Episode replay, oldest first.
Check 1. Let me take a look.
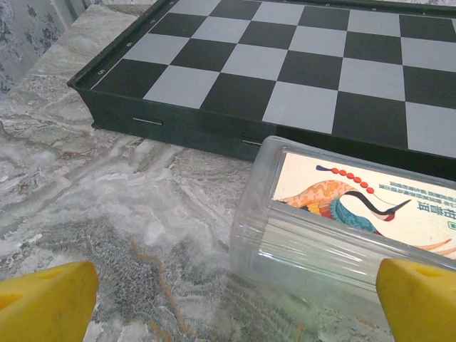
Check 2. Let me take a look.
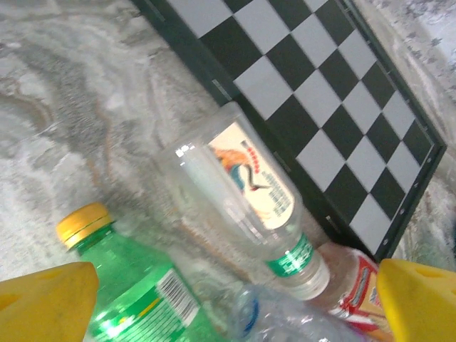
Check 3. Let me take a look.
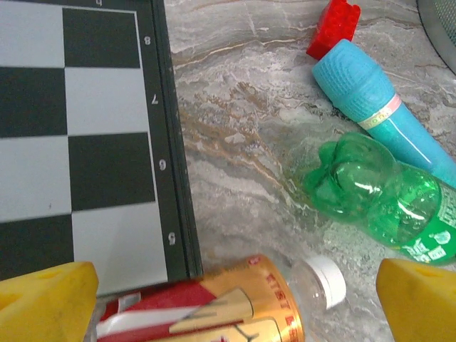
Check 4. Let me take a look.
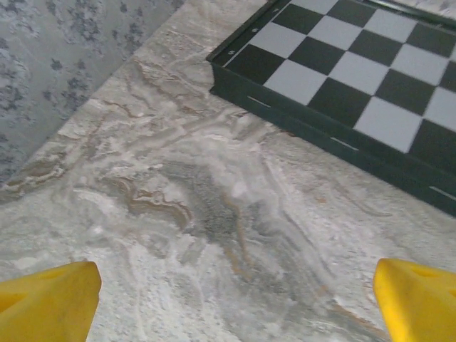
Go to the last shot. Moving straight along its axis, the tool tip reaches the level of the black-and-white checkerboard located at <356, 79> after 6.9 in.
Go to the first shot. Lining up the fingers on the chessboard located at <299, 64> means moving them 1.8 in right and 2.2 in up.
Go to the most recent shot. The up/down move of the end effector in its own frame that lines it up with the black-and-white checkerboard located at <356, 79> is 1.6 in up.
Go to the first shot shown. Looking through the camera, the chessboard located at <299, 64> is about 7.7 in away.
